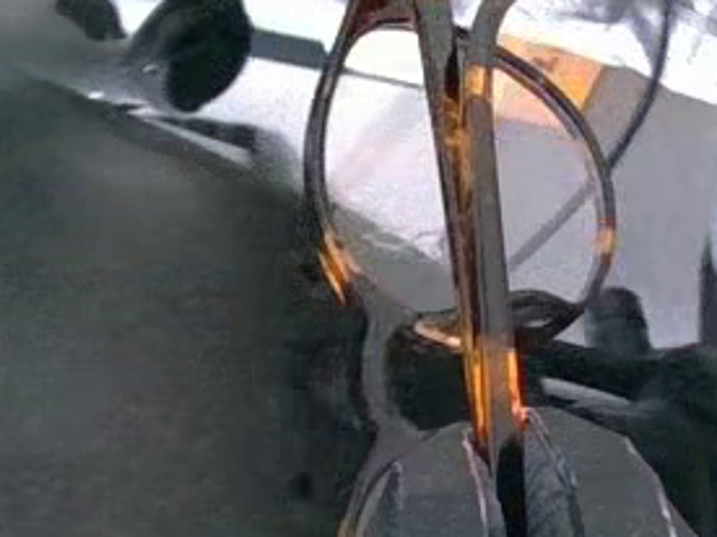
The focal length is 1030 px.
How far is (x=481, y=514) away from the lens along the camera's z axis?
75mm

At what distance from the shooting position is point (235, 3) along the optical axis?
0.50 m

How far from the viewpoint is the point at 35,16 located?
445 mm

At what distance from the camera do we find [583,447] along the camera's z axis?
0.268 feet
